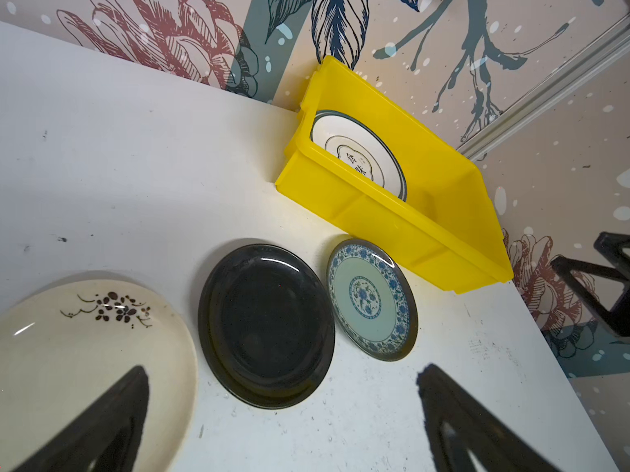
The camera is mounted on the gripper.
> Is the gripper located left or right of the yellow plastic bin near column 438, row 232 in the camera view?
left
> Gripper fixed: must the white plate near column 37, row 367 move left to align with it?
no
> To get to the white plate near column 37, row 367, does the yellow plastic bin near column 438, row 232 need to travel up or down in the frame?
down
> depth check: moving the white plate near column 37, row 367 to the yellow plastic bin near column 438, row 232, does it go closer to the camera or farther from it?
farther
